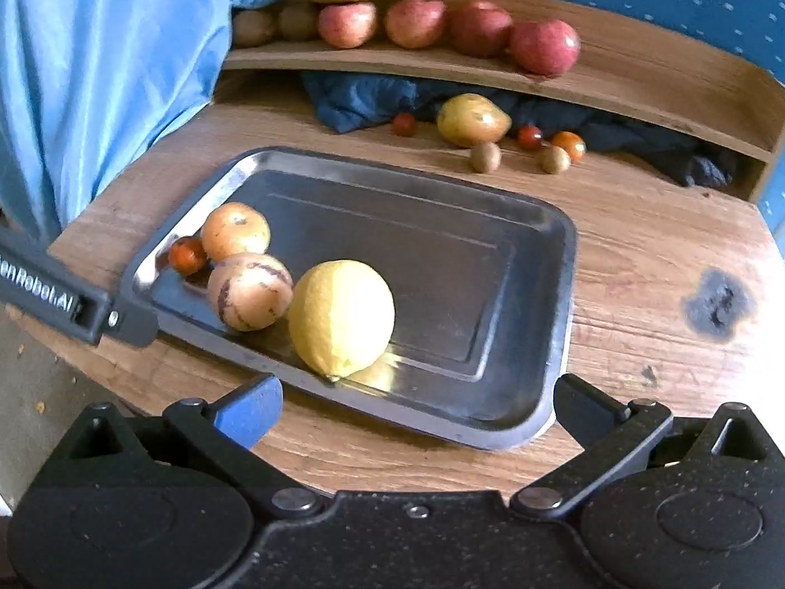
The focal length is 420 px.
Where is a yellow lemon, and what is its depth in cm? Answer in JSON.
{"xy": [342, 306], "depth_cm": 20.5}
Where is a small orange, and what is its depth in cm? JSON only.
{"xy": [567, 141], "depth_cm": 37.2}
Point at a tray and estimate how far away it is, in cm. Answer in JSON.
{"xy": [476, 265], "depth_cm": 28.9}
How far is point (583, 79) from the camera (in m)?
0.377
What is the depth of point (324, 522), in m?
0.051
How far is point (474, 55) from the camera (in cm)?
39.5
